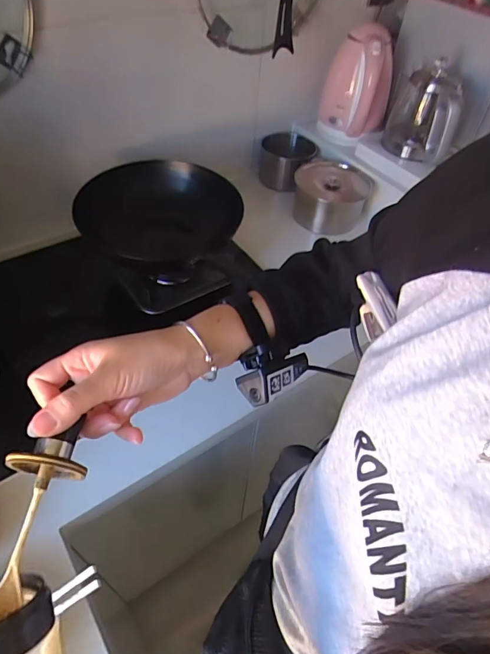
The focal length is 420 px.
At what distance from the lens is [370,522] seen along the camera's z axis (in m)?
0.235

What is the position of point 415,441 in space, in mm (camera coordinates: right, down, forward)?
(92, 62, 228)

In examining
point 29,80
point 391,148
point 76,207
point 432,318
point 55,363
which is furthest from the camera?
point 391,148

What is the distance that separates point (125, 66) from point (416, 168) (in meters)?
0.662

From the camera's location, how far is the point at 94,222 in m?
0.822

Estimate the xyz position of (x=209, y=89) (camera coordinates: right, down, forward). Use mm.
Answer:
(-87, -581, 1028)

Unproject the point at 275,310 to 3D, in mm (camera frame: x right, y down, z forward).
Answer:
(29, -16, 399)

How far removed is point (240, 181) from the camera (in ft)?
3.720

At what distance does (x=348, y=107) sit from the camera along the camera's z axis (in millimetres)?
1071

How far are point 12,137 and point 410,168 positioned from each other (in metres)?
0.834

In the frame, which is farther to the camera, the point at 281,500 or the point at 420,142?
the point at 420,142

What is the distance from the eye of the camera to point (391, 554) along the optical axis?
8.56 inches

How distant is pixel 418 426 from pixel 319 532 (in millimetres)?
160

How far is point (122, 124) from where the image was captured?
1.043 m

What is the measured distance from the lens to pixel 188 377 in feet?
1.129

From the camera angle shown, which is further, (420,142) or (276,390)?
(420,142)

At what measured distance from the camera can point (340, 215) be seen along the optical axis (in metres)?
0.975

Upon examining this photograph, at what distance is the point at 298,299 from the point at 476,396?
21.7 centimetres

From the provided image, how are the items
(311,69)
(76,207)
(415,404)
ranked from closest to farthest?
1. (415,404)
2. (76,207)
3. (311,69)

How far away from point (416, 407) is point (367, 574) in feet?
0.308

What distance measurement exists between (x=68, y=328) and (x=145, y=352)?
0.811m

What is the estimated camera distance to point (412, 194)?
331mm

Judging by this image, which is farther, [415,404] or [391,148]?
[391,148]
